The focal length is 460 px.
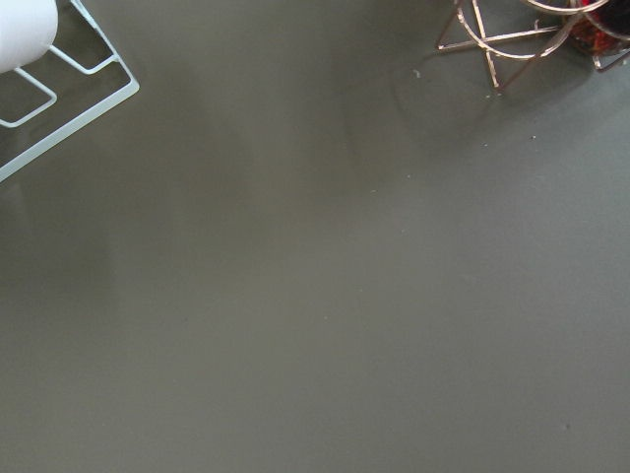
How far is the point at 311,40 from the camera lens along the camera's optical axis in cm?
37.7

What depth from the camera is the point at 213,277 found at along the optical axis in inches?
14.14

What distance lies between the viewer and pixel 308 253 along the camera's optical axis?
1.188 feet

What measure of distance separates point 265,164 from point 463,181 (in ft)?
0.525

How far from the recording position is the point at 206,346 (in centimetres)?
35.4

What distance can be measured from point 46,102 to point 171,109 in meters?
0.099

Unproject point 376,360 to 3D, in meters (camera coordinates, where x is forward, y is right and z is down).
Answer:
(0.356, 0.047, 0.094)

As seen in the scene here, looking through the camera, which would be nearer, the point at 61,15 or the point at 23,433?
the point at 23,433

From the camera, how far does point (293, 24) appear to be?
1.240 ft

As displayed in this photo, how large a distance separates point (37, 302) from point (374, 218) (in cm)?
27.1

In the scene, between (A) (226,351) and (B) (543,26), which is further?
(B) (543,26)

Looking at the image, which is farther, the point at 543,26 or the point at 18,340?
the point at 543,26

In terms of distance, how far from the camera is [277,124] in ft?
1.216

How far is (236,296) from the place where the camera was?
35.8 cm

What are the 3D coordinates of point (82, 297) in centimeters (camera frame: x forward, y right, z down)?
(35.6, -18.1, 4.5)

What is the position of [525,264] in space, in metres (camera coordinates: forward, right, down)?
(0.365, 0.167, 0.020)

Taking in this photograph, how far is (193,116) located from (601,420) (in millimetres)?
402

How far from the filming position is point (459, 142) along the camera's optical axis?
372 mm

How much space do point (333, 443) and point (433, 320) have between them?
122mm

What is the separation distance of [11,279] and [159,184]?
136mm

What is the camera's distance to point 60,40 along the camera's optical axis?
37.0 centimetres
